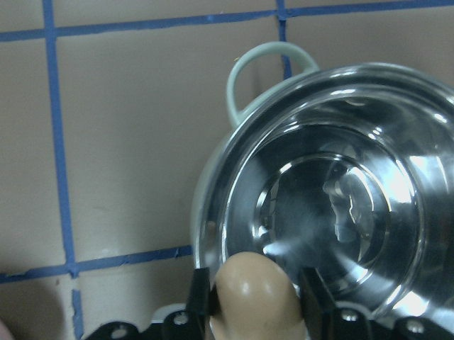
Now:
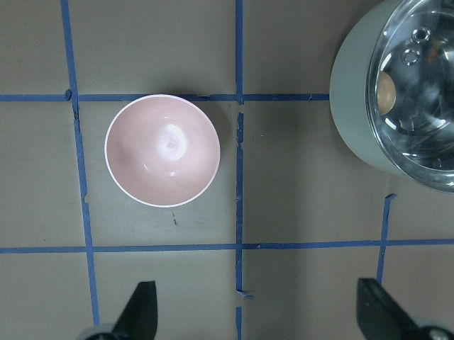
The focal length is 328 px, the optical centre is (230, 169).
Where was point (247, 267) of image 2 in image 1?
out of view
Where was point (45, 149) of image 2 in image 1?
out of view
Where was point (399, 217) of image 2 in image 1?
out of view
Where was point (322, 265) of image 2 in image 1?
out of view
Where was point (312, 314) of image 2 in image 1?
out of view
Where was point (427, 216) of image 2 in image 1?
out of view
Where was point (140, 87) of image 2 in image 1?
out of view
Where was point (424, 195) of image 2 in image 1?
out of view
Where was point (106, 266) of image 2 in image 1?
out of view
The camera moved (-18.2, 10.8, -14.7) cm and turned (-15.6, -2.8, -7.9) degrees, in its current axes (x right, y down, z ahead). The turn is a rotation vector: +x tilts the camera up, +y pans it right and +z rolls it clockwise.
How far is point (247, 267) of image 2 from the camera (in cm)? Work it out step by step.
Same point in image 1: out of view, so can't triangulate
Depth by eye ~ 54.6 cm
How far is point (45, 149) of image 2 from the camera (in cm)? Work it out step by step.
Same point in image 1: out of view, so can't triangulate
Depth by eye ~ 49.1 cm
